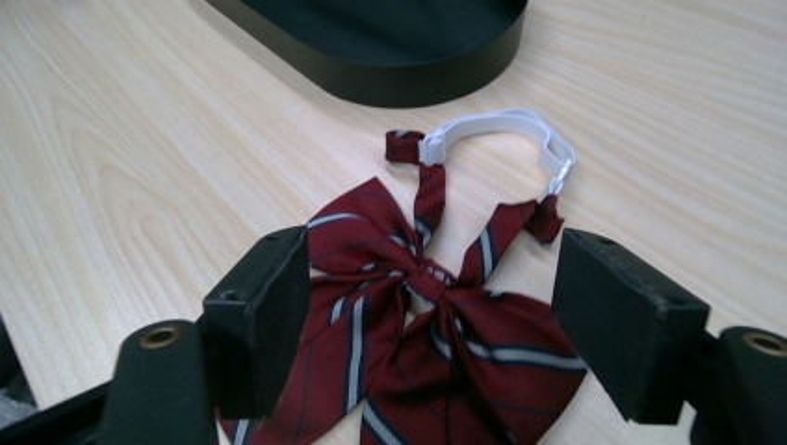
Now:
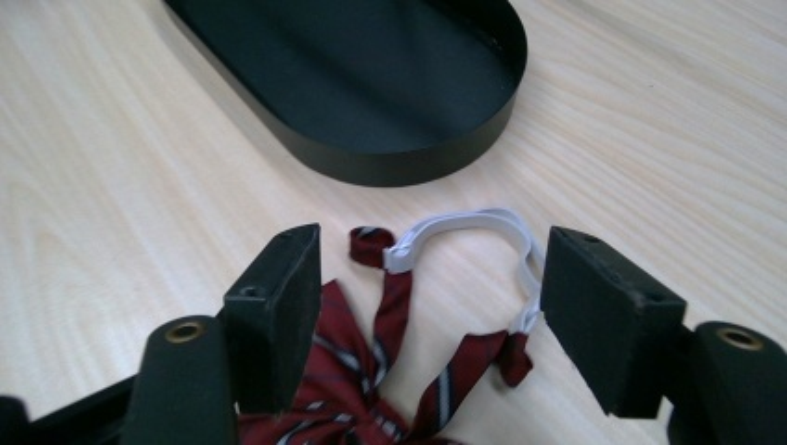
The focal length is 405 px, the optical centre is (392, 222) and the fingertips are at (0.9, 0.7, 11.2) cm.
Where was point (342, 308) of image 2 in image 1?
[384, 197]
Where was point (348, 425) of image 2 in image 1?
[401, 278]
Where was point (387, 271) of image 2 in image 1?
[421, 165]
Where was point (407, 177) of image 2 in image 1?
[429, 95]
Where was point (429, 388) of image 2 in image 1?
[472, 246]
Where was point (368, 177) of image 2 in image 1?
[393, 98]
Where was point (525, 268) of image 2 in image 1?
[546, 151]
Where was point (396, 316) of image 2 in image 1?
[434, 199]
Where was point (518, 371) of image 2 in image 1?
[553, 226]
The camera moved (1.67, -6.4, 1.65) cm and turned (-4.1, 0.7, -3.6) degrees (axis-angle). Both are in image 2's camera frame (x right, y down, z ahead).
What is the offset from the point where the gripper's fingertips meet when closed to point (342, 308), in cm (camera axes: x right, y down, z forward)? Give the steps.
Match in image 1: (384, 197)
Lens distortion: small
Corrected for the turn = (384, 197) rotated by (4.1, -0.7, 3.6) degrees = (381, 167)
Disparity in y = 167 - 308 = -141 px
Pixels from centre = 167 - 222 = -55 px
Depth = (focal length * move down - pixels from centre * move ahead) / disparity = (405 * (-6.4) - (-55) * 1.65) / (-141) = (-2592 - (-90.75)) / (-141) = -2501.25 / (-141) = 17.7 cm
Right of the camera = (x - centre x) * depth / focal length = (342 - 392) * 17.7 / 405 = -2.2 cm
Down from the camera = (y - centre y) * depth / focal length = (308 - 222) * 17.7 / 405 = 3.8 cm
Offset = (right, down, depth) - fingertips = (-2.2, 3.8, 17.7) - (0.9, 0.7, 11.2) = (-3.1, 3.1, 6.5) cm
If I closed now, would that point be between the fingertips? no
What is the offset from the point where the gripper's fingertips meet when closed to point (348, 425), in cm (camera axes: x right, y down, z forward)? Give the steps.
Match in image 1: (401, 278)
Lens distortion: small
Corrected for the turn = (401, 278) rotated by (4.1, -0.7, 3.6) degrees = (393, 249)
Disparity in y = 249 - 425 = -176 px
Pixels from centre = 249 - 222 = 27 px
Depth = (focal length * move down - pixels from centre * move ahead) / disparity = (405 * (-6.4) - 27 * 1.65) / (-176) = (-2592 - 44.55) / (-176) = -2636.55 / (-176) = 15.0 cm
Right of the camera ≈ -1.7 cm
Down from the camera ≈ 7.7 cm
Offset = (right, down, depth) - fingertips = (-1.7, 7.7, 15.0) - (0.9, 0.7, 11.2) = (-2.6, 7.0, 3.8) cm
If I closed now, would that point be between the fingertips? no
